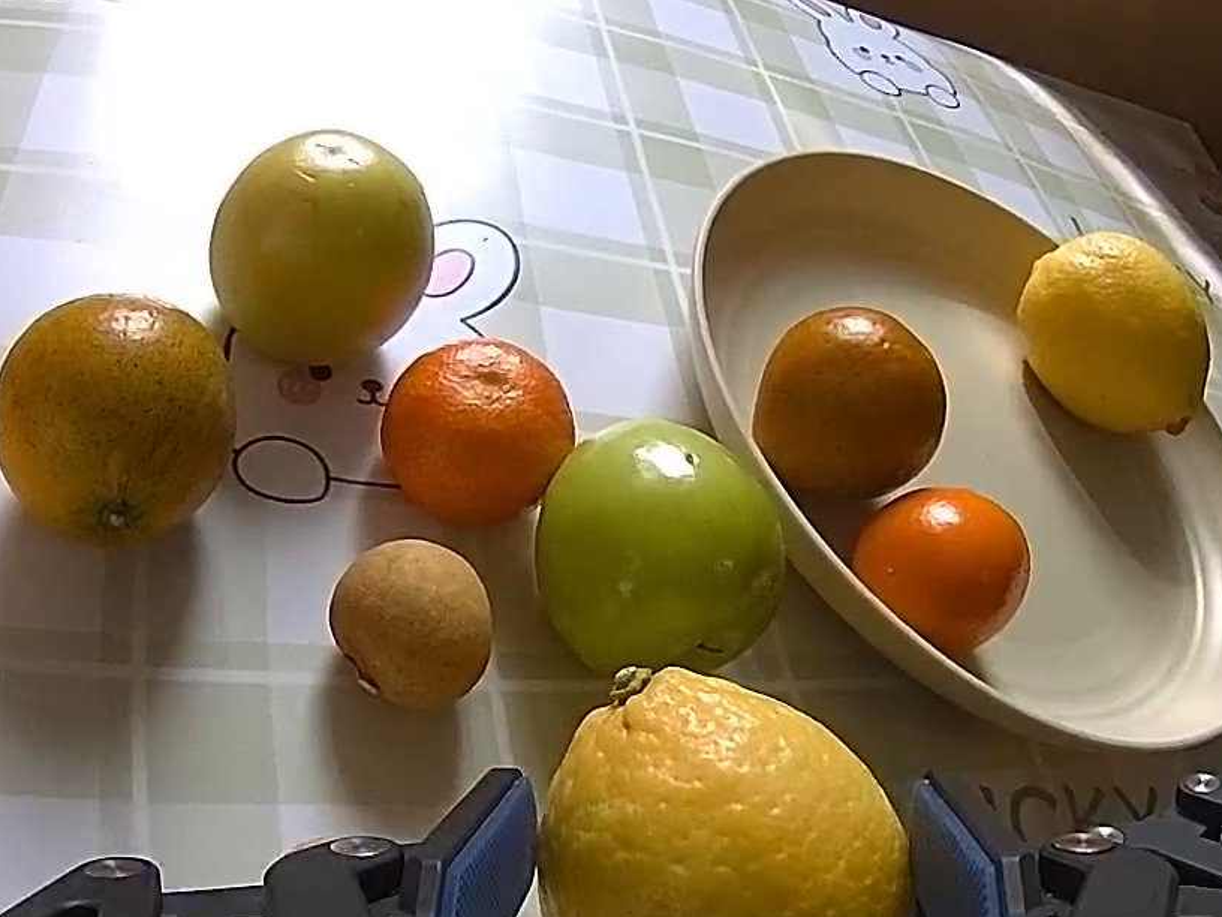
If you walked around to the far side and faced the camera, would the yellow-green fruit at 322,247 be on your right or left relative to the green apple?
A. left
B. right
B.
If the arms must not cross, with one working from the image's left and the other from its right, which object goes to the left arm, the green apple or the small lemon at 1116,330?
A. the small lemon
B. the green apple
B.
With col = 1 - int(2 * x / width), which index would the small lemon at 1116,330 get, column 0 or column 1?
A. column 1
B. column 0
B.
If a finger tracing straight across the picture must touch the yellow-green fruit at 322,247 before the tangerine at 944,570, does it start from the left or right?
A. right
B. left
B.
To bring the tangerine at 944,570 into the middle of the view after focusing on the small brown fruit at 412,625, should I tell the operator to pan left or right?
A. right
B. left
A.
